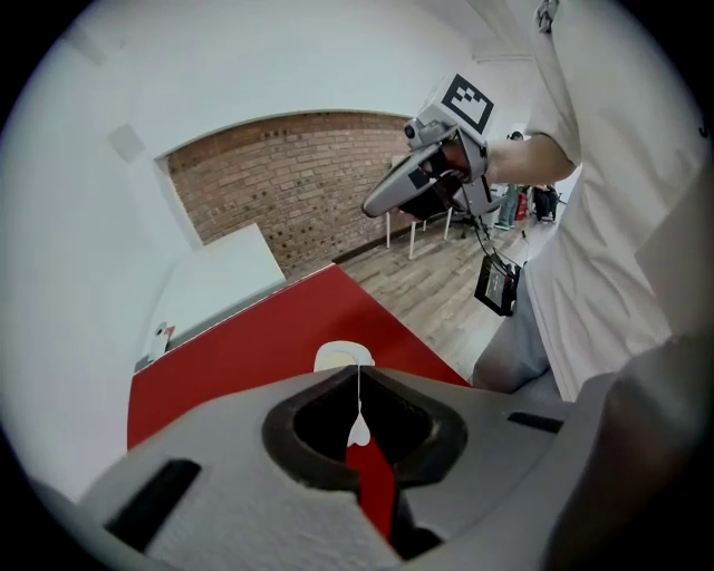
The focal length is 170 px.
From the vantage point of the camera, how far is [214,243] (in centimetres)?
89.6

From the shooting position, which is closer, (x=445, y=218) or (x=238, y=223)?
(x=238, y=223)

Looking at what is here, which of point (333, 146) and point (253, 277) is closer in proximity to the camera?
point (253, 277)

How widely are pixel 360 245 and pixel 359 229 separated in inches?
8.61

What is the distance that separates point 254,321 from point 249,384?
17.0 centimetres

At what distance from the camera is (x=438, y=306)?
4.613 ft

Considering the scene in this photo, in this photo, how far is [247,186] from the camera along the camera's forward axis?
104.4cm

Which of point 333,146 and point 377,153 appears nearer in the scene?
point 333,146

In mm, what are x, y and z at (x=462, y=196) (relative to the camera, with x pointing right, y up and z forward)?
(128, 108, 171)

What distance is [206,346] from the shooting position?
348mm

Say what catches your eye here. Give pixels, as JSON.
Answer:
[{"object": "dish", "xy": [341, 358]}]

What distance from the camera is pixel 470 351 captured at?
106.8cm

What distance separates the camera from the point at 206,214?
0.96 m

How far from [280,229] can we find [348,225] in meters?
0.73

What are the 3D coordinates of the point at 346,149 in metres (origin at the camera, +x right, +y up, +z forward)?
(-0.099, 1.270, 1.320)

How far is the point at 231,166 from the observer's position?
90.0 centimetres

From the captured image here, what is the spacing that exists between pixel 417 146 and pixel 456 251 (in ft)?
7.23

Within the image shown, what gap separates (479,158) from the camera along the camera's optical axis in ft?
0.42
